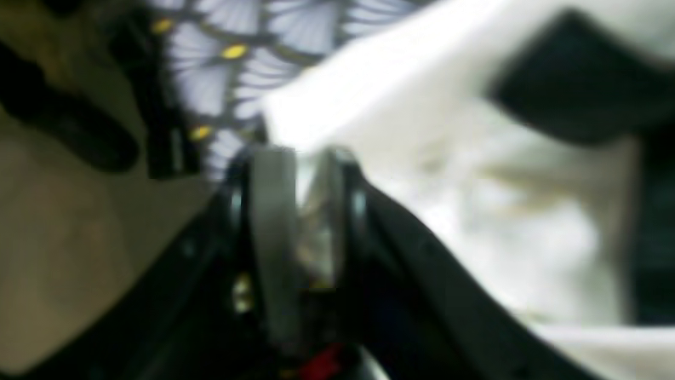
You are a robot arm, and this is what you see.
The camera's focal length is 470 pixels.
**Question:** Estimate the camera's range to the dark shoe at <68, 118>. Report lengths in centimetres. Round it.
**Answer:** 96 cm

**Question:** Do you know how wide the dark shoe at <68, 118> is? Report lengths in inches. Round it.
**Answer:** 4 in

